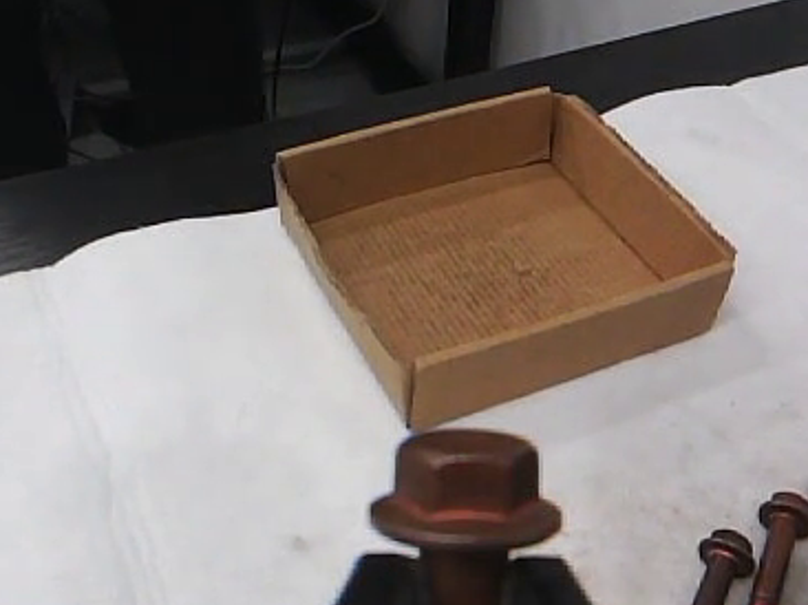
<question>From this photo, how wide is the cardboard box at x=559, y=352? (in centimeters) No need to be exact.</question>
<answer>Just about 17 centimeters.</answer>
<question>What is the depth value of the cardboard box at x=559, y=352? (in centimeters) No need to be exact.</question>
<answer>Approximately 44 centimeters.</answer>
